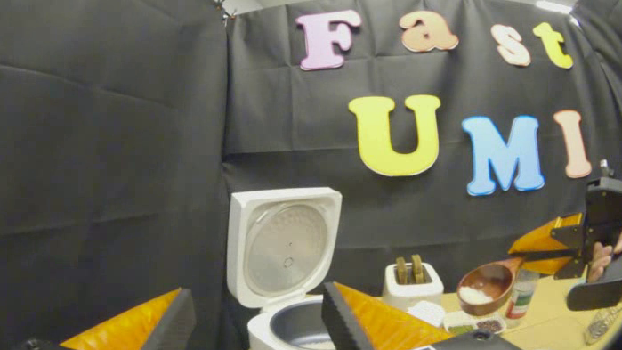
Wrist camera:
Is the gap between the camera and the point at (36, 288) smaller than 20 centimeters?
Nope
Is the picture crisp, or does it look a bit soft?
A bit soft.
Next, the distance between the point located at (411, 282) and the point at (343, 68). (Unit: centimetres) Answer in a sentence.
The point at (343, 68) lies at a distance from the point located at (411, 282) of about 94 centimeters.
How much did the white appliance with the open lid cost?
Can't tell from the photo.
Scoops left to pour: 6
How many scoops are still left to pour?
6 scoops
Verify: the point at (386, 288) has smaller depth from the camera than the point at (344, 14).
Yep
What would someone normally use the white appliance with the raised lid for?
It looks like a rice cooker, which is normally used for cooking rice.
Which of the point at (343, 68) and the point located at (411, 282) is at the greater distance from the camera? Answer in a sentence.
Of the two, the point at (343, 68) and the point located at (411, 282), the farther is the point at (343, 68).
